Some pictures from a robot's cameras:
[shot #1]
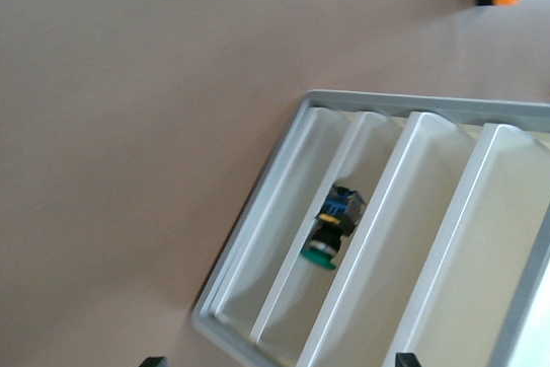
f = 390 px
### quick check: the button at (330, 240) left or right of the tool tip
right

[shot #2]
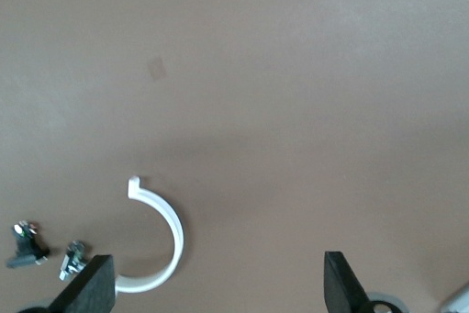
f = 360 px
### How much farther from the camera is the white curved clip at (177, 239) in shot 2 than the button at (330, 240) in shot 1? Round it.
16 centimetres

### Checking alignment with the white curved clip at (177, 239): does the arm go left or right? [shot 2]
left

